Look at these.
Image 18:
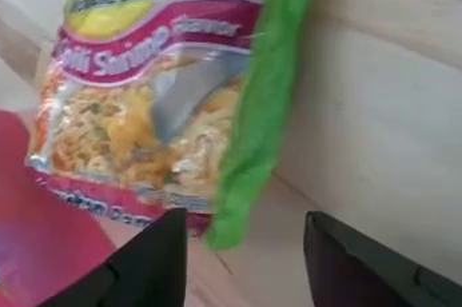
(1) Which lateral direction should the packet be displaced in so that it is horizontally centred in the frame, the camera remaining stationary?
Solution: right
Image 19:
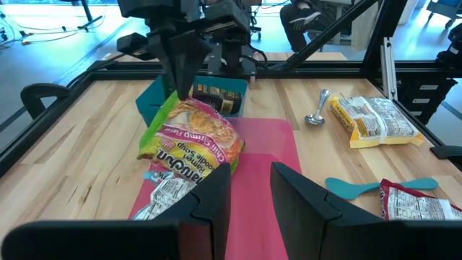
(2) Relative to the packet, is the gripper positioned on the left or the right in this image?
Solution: left
